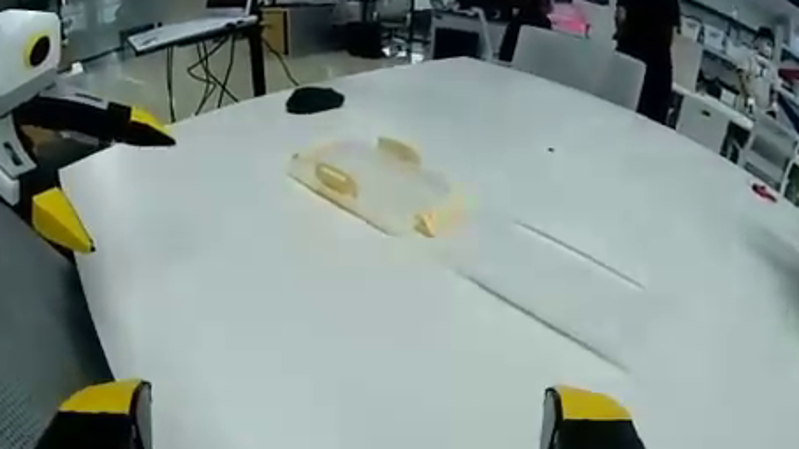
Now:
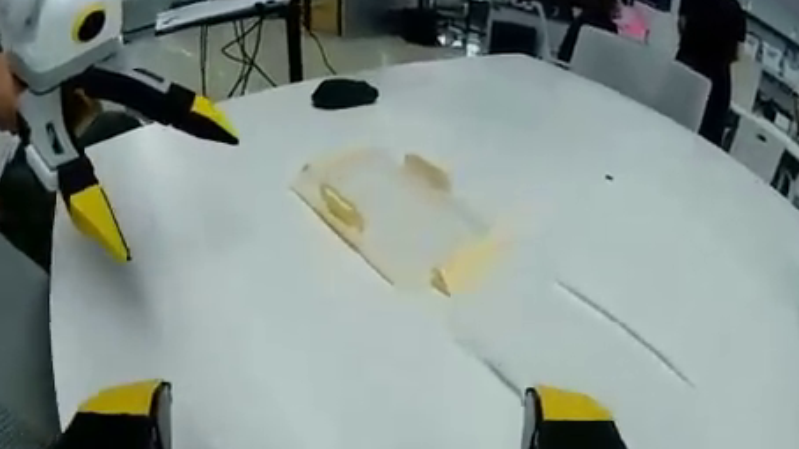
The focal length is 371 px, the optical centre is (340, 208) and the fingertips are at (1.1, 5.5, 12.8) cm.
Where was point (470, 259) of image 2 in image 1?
[443, 211]
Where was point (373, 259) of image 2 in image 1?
[367, 215]
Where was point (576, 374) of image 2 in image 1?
[549, 291]
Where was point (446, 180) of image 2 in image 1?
[415, 155]
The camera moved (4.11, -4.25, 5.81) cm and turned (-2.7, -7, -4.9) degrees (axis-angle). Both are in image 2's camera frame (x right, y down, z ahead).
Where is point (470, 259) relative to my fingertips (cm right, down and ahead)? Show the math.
In image 1: (443, 211)
Lens distortion: small
Corrected for the turn = (443, 211) rotated by (2.7, 7, 4.9) degrees = (494, 204)
Disparity in y = 204 − 259 = -55 px
Pixels from centre = 204 − 208 = -4 px
Depth = (focal length × move down − pixels from centre × move ahead) ÷ disparity = (371 × (-4.25) − (-4) × 5.81) ÷ (-55) = (-1576.75 − (-23.24)) ÷ (-55) = -1553.51 ÷ (-55) = 28.2 cm
Right of the camera ≈ 10.3 cm
Down from the camera ≈ 4.1 cm
From the fingertips = (right, down, depth) − fingertips = (10.3, 4.1, 28.2) − (1.1, 5.5, 12.8) = (9.2, -1.4, 15.4) cm
Between the fingers? no
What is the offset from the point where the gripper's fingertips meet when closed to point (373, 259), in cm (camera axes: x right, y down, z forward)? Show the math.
In image 1: (367, 215)
Lens distortion: small
Corrected for the turn = (367, 215) rotated by (2.7, 7, 4.9) degrees = (413, 202)
Disparity in y = 202 − 259 = -57 px
Pixels from centre = 202 − 208 = -6 px
Depth = (focal length × move down − pixels from centre × move ahead) ÷ disparity = (371 × (-4.25) − (-6) × 5.81) ÷ (-57) = (-1576.75 − (-34.86)) ÷ (-57) = -1541.89 ÷ (-57) = 27.1 cm
Right of the camera = (x − centre x) × depth ÷ focal length = (373 − 340) × 27.1 ÷ 371 = 2.4 cm
Down from the camera = (y − centre y) × depth ÷ focal length = (259 − 208) × 27.1 ÷ 371 = 3.7 cm
From the fingertips = (right, down, depth) − fingertips = (2.4, 3.7, 27.1) − (1.1, 5.5, 12.8) = (1.3, -1.8, 14.3) cm
Between the fingers? no
